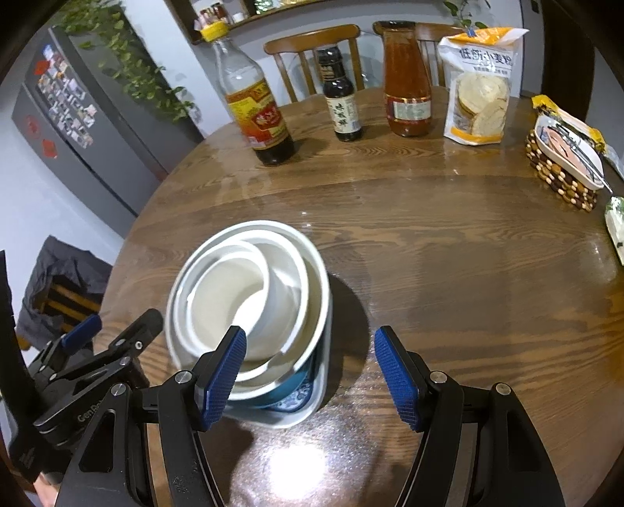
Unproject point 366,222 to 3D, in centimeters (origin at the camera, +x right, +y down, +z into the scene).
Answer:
(6.2, -4.8, 25.4)

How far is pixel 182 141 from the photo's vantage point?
3.588 ft

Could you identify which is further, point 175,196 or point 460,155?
point 175,196

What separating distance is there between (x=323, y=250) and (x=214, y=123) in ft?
4.348

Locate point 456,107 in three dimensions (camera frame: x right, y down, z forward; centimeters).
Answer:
(20.4, -22.1, 23.2)

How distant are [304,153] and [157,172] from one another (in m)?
1.013

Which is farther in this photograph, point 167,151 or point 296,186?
point 167,151

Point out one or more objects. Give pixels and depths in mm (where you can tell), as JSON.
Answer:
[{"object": "beaded basket", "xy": [561, 174]}, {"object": "plate", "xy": [307, 409], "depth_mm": 164}]

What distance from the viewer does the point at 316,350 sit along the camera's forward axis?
0.186 metres

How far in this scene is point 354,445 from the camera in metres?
0.153

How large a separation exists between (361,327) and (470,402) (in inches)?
5.53

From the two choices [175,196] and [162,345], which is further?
[175,196]

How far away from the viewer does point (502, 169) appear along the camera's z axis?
23.7 cm

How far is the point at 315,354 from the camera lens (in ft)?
0.601

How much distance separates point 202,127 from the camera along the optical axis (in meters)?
1.145

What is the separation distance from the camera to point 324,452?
0.511ft

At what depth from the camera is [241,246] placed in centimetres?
16.3

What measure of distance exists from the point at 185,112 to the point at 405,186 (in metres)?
1.312
